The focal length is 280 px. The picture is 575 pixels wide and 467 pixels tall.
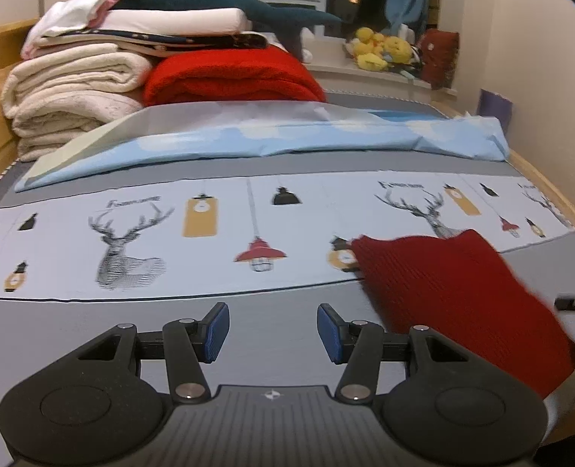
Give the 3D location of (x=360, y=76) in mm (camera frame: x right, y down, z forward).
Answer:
(392, -827, 1282)

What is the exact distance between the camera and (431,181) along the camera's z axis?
0.69 m

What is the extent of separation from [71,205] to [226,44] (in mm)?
681

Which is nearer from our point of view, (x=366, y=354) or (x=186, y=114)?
(x=366, y=354)

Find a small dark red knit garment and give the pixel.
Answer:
(460, 291)

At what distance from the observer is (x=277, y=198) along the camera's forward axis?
0.58m

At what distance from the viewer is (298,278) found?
0.42 meters

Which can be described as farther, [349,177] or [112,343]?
[349,177]

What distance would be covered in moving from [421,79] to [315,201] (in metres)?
1.39

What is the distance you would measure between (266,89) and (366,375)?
86.2cm

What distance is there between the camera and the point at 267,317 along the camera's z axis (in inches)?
14.43

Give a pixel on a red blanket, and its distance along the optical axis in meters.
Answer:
[230, 77], 0.725 meters

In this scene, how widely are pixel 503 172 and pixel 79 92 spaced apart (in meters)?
1.51

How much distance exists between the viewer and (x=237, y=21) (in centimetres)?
70.4

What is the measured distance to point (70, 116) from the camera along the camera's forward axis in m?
0.66

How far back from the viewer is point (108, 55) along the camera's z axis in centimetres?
63.3

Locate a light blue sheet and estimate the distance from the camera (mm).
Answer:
[282, 139], 778 mm

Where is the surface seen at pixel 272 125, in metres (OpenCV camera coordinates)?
(-0.046, -0.336, 0.833)

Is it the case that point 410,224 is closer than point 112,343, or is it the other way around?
point 112,343

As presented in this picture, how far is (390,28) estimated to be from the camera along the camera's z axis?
1.55 m
